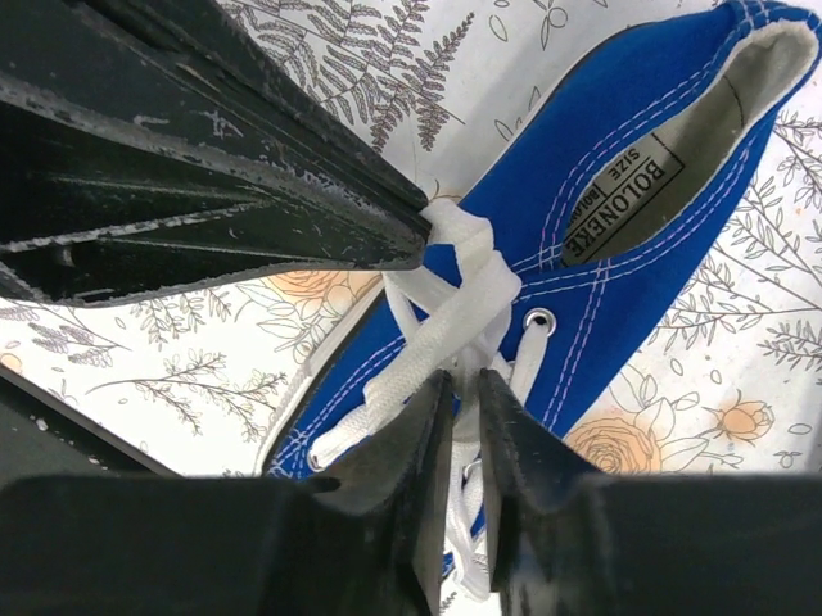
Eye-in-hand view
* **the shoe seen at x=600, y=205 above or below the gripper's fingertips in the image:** above
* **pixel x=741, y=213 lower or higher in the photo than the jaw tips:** higher
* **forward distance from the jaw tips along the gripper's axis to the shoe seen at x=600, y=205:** 0.066m
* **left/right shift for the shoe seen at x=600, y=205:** 0.045m right
